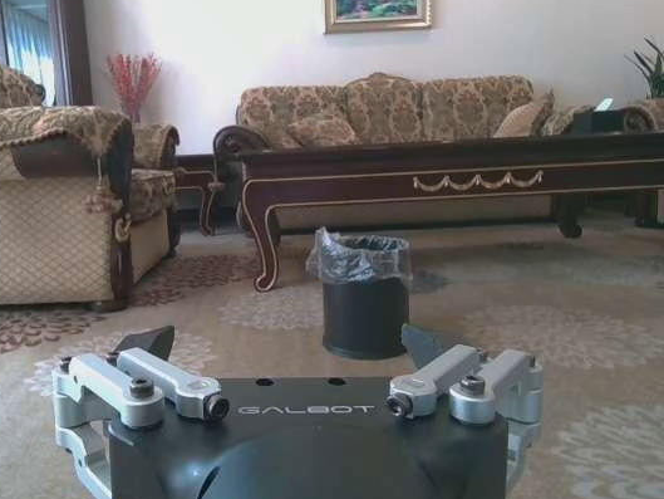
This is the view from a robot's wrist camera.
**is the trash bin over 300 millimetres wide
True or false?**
False.

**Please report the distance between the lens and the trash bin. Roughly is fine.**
About 1142 millimetres.

